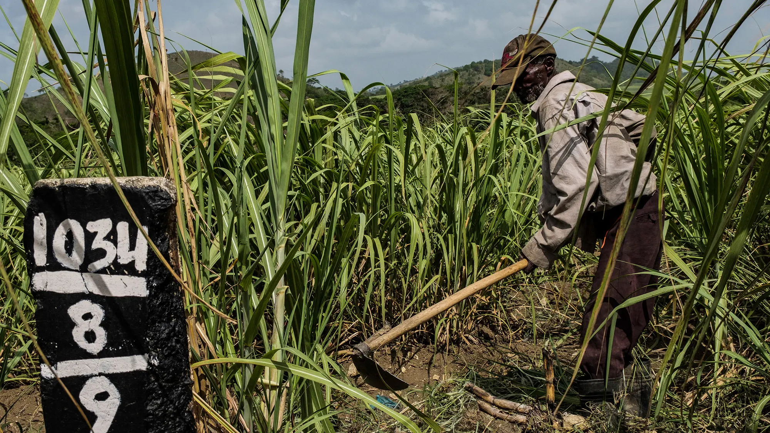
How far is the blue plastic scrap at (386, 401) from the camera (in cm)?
189.4
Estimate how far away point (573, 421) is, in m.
1.876
